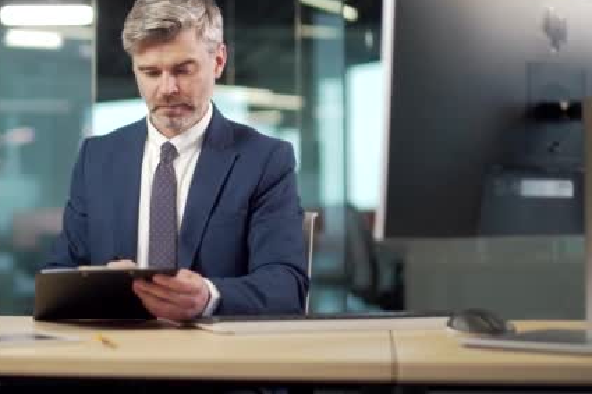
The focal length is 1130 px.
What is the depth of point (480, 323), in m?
1.98
